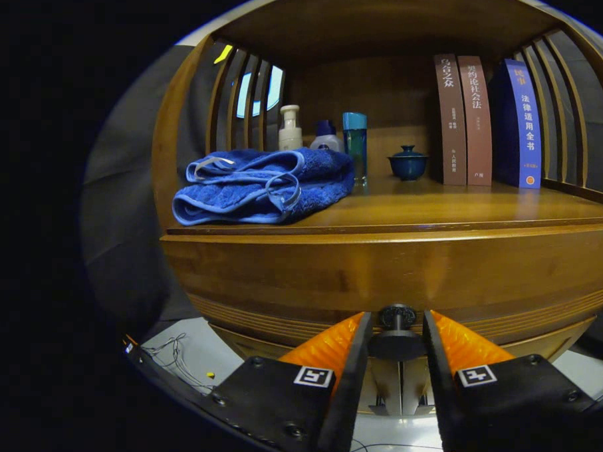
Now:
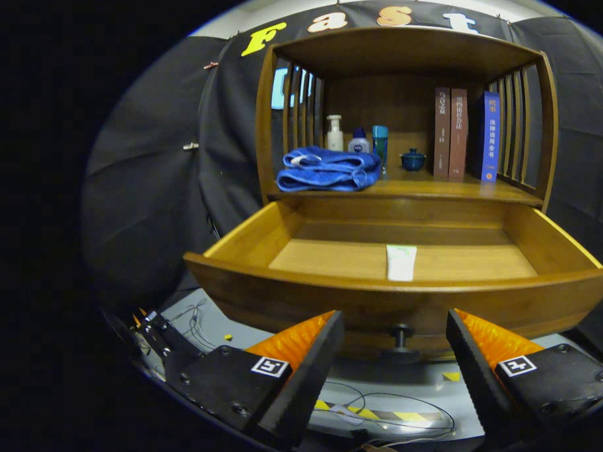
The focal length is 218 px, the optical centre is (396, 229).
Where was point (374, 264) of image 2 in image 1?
hidden
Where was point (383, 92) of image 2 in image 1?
[361, 77]
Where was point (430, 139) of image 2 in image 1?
[433, 132]
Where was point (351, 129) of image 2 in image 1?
[315, 124]
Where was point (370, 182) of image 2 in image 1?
[320, 201]
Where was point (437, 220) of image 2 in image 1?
hidden
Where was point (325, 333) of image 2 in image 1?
on the gripper
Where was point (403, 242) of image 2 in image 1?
hidden
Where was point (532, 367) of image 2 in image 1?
on the gripper
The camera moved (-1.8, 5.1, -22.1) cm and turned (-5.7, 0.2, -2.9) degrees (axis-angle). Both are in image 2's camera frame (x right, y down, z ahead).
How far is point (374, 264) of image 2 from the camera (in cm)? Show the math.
In image 1: hidden, so can't triangulate
Estimated depth ≈ 37.6 cm
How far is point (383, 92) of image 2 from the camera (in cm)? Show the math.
In image 1: (361, 77)
Lens distortion: too large to triangulate
Estimated depth ≈ 55.8 cm
